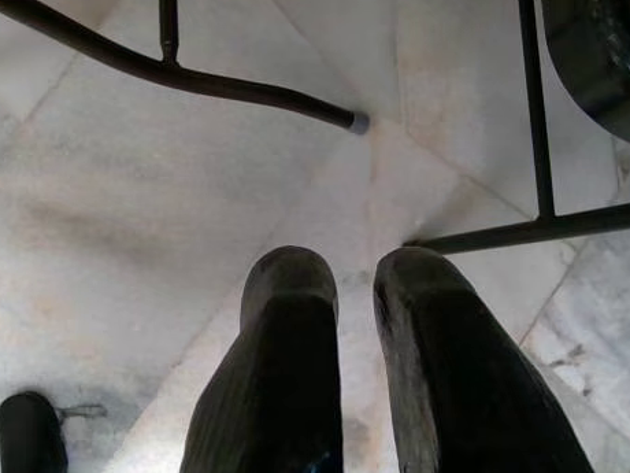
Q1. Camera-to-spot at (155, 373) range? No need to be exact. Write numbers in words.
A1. Twenty-five inches.

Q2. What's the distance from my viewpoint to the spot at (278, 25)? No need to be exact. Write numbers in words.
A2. Twenty-seven inches.

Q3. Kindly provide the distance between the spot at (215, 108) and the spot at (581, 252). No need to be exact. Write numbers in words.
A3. Nineteen inches.

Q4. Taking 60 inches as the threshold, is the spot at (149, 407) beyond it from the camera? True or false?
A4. False.

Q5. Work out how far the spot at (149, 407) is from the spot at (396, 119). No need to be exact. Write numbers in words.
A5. Eighteen inches.

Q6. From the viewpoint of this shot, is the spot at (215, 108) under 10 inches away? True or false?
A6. False.

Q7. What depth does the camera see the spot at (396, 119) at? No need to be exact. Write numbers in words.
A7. Twenty-seven inches.

